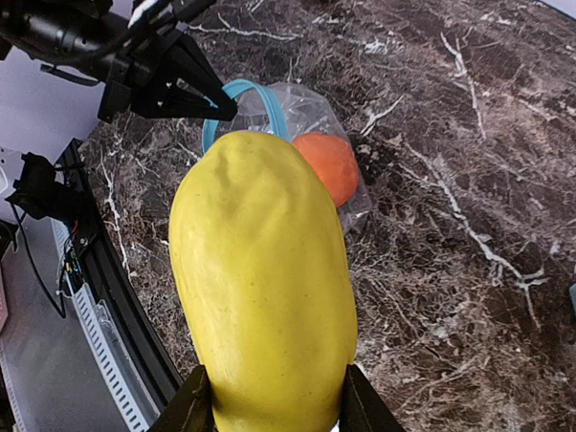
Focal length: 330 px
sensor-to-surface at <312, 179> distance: 10.3cm
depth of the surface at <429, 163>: 31.1cm
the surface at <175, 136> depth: 46.7cm
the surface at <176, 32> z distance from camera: 22.3cm
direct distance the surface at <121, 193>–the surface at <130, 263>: 12.6cm
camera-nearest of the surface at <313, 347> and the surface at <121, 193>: The surface at <313, 347>
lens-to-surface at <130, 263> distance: 42.1cm
